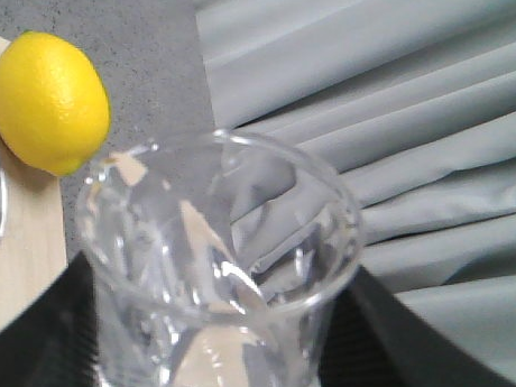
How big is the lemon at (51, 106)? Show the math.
Physical span ≈ 7.5 cm
Opposite edges: (1, 56), (96, 150)
Span in pixels = √((96 - 1)² + (150 - 56)²) = 134 px
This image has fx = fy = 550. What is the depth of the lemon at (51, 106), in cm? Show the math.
Depth = focal length · physical span / span in pixels = 550 · 7.5 / 134 = 30.8 cm
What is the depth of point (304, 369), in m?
0.103
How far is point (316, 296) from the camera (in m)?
0.088
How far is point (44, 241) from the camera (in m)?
0.340
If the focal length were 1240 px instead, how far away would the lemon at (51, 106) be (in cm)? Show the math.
Depth = focal length · physical span / span in pixels = 1240 · 7.5 / 134 = 69.4 cm
